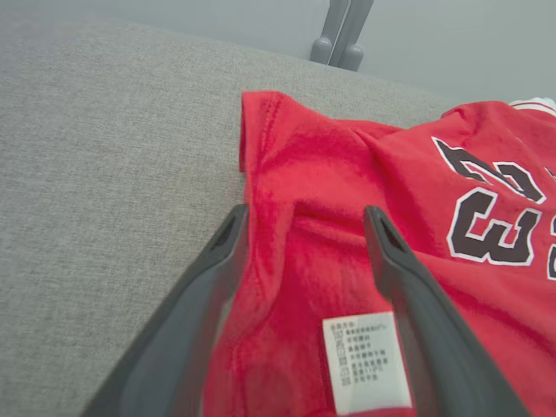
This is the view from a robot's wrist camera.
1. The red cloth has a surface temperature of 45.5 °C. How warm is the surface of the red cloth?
The surface of the red cloth is at 45.5 °C.
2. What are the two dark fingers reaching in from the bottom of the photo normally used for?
They are normally used for gripping and picking up objects.
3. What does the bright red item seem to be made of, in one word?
Fabric
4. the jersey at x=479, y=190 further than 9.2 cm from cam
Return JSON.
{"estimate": true}
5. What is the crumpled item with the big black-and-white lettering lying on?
a grey surface
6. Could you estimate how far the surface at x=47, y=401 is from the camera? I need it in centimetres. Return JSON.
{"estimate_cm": 11.4}
